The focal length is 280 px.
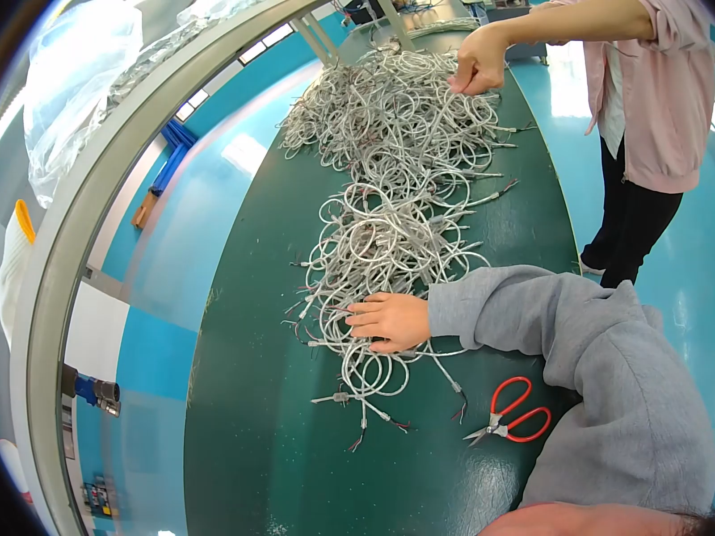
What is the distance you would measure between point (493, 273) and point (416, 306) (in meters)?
0.12

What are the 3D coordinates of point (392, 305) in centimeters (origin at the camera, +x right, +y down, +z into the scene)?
(5.0, 5.4, 39.3)

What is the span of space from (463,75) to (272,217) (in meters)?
0.68

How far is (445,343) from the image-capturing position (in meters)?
0.40

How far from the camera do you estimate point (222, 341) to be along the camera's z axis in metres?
0.69

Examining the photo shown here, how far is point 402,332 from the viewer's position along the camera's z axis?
15.02 inches

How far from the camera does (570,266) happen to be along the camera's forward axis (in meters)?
0.34

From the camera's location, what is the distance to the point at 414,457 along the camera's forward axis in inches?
13.42

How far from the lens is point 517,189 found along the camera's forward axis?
1.433 feet

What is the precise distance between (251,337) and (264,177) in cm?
62.9

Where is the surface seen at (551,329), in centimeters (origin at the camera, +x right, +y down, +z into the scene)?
(23.8, 7.5, 27.1)

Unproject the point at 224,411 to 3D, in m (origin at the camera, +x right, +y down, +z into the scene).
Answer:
(-0.354, 0.362, 0.577)

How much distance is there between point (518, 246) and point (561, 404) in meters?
0.26

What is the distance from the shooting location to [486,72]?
0.23 metres

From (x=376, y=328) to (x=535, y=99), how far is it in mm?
1827

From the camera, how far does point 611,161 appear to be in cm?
43.6

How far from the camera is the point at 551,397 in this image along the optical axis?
27.6 cm

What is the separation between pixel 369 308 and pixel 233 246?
632 millimetres
